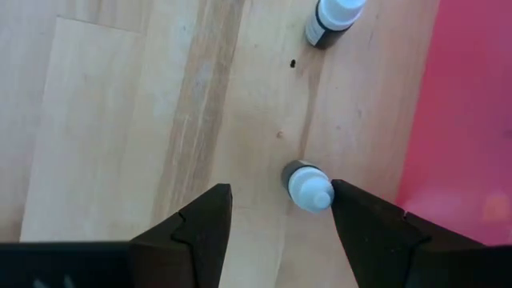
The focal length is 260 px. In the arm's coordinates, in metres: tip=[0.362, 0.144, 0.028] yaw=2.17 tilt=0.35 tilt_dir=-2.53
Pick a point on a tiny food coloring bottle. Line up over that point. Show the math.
Tiny food coloring bottle: pixel (308, 188)
Where the gripper would land: (278, 180)
Gap right in the picture ≈ 0.011 m
Gap up in the picture ≈ 0.001 m
Picture right, in the arm's axes = (cos(yaw), sin(yaw)) = (cos(2.17), sin(2.17)) = (-0.564, 0.826)
Picture up, in the arm's axes = (-sin(yaw), cos(yaw)) = (-0.826, -0.564)
Move = gap right * picture right + gap up * picture up = 0.011 * (-0.564, 0.826) + 0.001 * (-0.826, -0.564) = (-0.007, 0.009) m
New position = tip + move = (0.362, 0.144) + (-0.007, 0.009) = (0.355, 0.153) m
Length of the move = sqrt((-0.007)^2 + 0.009^2) = 0.011 m
Lined up before the move (within 0.02 m)? 0.011 < 0.02, so yes
